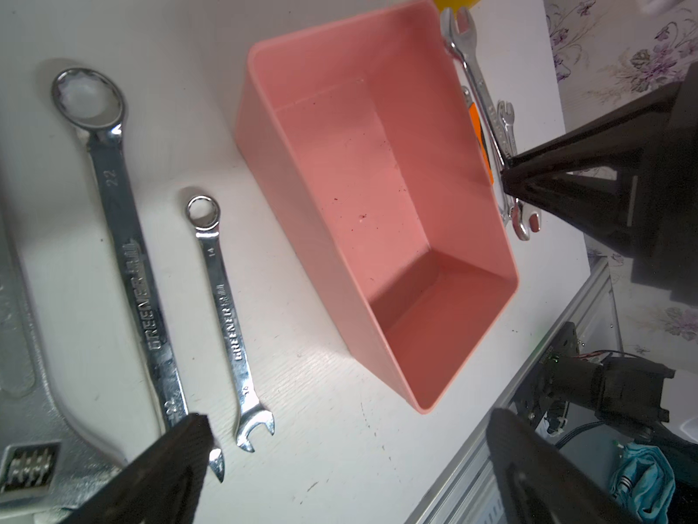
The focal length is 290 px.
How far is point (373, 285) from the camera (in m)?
0.281
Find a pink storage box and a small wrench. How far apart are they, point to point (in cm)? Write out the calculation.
Pink storage box: at (357, 143), depth ≈ 27.0 cm
Small wrench: at (253, 415), depth ≈ 21.6 cm
Gap across the image ≈ 22.2 cm
Depth gap = 27.0 - 21.6 = 5.4 cm
Distance = √(gap across the image² + depth gap²) = √(22.2² + 5.4²) = 22.8 cm
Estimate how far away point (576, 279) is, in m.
0.538
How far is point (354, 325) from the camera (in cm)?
21.3
